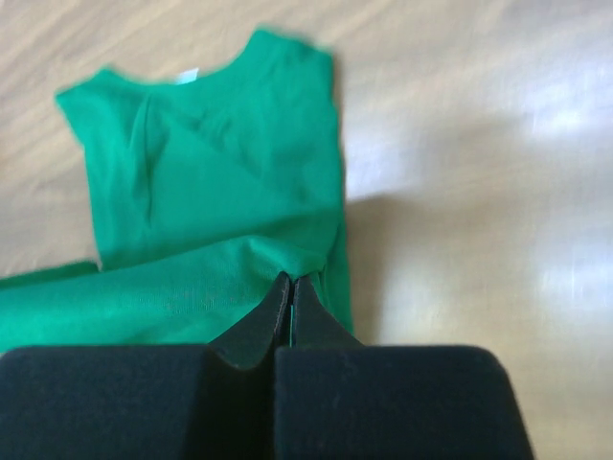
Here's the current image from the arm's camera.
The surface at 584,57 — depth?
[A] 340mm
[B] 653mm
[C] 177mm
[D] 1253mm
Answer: C
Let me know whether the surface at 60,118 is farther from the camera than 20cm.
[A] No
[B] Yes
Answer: B
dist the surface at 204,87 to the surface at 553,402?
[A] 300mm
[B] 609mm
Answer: A
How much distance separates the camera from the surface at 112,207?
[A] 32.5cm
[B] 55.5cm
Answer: A
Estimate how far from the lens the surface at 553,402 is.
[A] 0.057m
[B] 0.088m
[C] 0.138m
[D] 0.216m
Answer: D
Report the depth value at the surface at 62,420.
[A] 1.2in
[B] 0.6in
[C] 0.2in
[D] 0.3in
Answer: A
